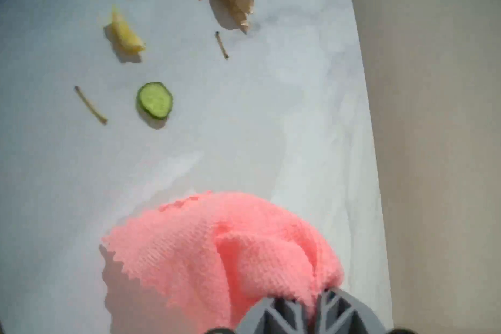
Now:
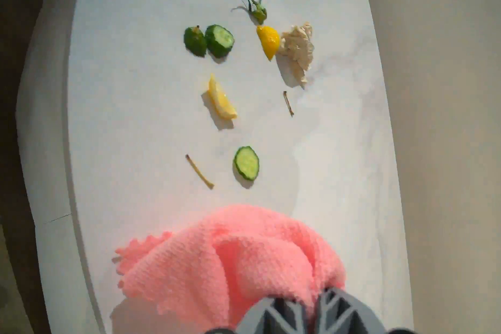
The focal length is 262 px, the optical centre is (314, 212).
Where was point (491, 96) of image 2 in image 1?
[473, 63]
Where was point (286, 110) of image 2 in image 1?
[219, 52]
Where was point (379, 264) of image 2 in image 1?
[348, 235]
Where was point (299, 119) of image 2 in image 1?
[237, 64]
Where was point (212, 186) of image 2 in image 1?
[106, 122]
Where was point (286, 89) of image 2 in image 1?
[219, 30]
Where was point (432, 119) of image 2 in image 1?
[412, 88]
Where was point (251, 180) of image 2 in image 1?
[160, 119]
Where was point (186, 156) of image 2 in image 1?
[75, 88]
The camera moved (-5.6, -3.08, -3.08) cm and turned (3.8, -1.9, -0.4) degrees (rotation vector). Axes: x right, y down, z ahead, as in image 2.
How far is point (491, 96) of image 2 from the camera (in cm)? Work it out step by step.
In image 1: (473, 63)
Lens distortion: too large to triangulate
Depth ≈ 79.8 cm
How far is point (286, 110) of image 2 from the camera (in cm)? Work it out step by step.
In image 1: (219, 52)
Lens distortion: too large to triangulate
Depth ≈ 29.3 cm
